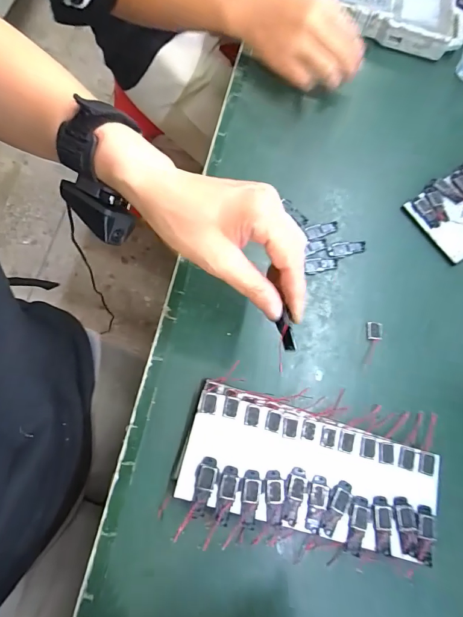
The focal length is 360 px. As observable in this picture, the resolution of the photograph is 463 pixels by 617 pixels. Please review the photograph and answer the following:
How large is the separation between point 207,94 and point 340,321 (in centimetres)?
51.8

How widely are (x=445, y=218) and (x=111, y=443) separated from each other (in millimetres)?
436

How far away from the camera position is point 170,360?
1.032 ft

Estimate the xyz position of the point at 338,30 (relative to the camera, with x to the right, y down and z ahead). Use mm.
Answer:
(105, -274, 356)

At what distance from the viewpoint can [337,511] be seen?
27.5 centimetres

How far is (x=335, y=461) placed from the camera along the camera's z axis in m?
0.288

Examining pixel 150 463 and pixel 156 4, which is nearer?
pixel 150 463

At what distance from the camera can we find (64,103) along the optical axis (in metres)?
0.250

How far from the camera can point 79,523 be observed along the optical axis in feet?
1.436

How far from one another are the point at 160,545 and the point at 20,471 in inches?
5.65

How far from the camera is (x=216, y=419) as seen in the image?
28.9 centimetres

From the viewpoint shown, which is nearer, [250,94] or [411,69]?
[250,94]

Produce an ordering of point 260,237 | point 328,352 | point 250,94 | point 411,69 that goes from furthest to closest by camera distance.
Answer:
1. point 411,69
2. point 250,94
3. point 328,352
4. point 260,237

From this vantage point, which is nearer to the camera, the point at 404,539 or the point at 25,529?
the point at 404,539

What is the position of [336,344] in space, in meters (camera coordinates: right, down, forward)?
(0.097, 0.033, 0.336)

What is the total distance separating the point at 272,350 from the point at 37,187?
3.684ft

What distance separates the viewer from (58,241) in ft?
3.579

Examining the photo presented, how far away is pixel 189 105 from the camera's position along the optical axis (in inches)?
25.27

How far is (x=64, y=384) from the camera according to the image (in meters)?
0.370

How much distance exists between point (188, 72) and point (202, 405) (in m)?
0.565

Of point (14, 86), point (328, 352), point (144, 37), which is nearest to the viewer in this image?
point (14, 86)

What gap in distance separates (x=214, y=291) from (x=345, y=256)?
0.449 ft

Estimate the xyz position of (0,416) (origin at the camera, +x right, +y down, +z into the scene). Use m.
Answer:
(-0.175, 0.081, 0.273)
